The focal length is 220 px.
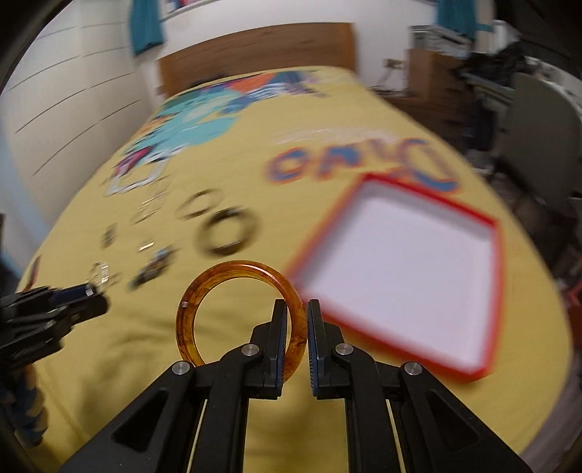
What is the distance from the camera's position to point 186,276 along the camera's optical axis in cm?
25.3

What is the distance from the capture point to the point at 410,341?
180 millimetres

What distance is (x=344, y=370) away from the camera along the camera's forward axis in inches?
2.66

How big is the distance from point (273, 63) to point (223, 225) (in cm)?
165.2

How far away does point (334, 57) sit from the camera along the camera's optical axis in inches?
47.44

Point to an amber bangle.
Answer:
(218, 287)

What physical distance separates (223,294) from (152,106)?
2.23 metres

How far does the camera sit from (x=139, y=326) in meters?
0.21

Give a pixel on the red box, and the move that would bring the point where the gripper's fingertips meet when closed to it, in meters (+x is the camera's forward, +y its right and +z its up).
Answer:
[487, 218], offset (0.088, 0.256, 0.076)

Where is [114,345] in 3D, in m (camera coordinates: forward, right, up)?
(0.194, -0.230, -0.123)

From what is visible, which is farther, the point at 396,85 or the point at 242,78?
the point at 396,85

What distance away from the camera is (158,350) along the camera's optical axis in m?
0.19

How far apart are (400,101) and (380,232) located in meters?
1.50

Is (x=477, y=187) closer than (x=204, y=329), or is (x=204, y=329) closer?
(x=204, y=329)

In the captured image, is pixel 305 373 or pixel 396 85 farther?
pixel 396 85

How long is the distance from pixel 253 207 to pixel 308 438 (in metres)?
0.29

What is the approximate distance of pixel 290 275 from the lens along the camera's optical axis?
0.696ft

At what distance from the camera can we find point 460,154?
4.520 feet

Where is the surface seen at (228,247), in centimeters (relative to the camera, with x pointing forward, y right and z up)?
(27.5, -8.5, 0.0)
